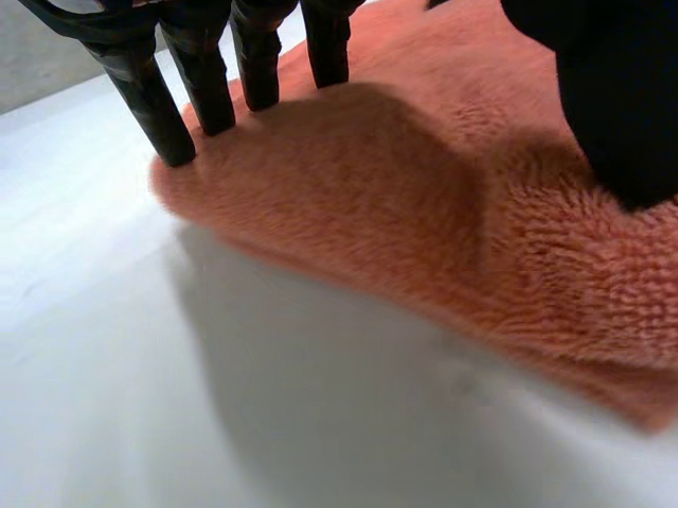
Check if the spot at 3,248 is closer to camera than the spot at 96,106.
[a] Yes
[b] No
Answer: [a] Yes
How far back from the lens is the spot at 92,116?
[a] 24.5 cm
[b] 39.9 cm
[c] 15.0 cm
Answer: [b] 39.9 cm
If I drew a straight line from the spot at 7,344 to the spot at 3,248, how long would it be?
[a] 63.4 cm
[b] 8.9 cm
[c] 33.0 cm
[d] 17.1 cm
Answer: [b] 8.9 cm
